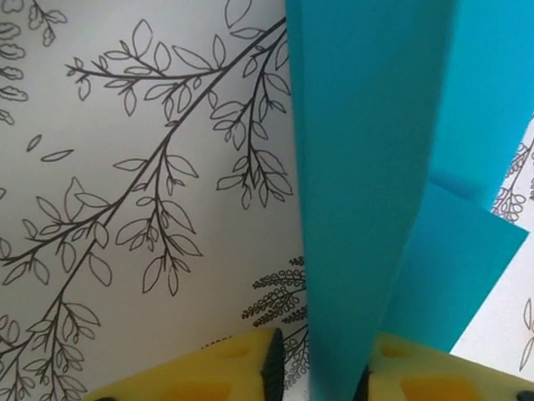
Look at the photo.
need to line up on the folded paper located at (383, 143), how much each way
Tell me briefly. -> About 0.011 meters to the right and 0.046 meters up.
